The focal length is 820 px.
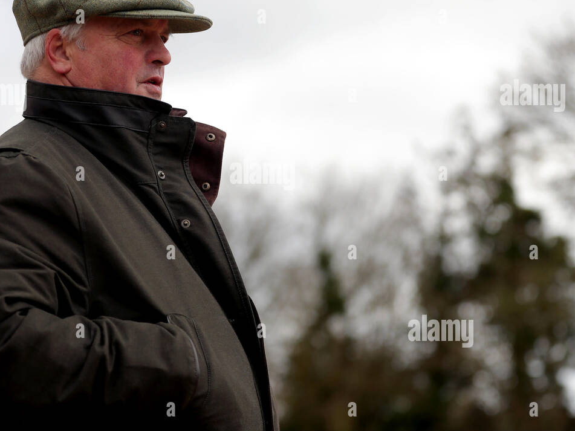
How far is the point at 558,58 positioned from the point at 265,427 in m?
16.4

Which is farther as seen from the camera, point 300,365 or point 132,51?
point 300,365

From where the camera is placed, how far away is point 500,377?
20.0 m

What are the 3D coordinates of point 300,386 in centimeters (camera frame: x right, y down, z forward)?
(34, 442, 2141)

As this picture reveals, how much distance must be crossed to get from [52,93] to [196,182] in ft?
1.49

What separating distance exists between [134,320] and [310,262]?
68.8 feet

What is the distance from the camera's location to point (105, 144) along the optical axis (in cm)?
211

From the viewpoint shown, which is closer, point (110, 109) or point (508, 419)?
point (110, 109)

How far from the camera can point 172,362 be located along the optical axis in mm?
1778

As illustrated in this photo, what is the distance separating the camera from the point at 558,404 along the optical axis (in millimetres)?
18748

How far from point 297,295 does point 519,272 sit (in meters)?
5.79

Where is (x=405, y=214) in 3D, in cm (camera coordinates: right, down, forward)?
(306, -2, 2151)

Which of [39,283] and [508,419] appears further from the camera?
[508,419]

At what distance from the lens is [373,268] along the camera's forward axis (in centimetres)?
2196

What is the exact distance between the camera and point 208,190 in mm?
2304

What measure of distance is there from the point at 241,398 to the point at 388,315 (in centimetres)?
1984

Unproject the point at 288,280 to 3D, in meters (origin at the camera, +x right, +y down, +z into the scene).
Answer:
(0.03, 1.78, 22.75)

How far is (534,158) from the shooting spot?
1801 centimetres

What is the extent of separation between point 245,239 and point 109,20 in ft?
66.3

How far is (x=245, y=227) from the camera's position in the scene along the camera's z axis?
22.5m

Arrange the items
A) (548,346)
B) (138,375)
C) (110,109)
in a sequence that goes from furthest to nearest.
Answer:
1. (548,346)
2. (110,109)
3. (138,375)

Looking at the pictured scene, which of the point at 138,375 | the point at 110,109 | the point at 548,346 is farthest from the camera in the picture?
the point at 548,346

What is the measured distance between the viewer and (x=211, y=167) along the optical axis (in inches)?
90.5
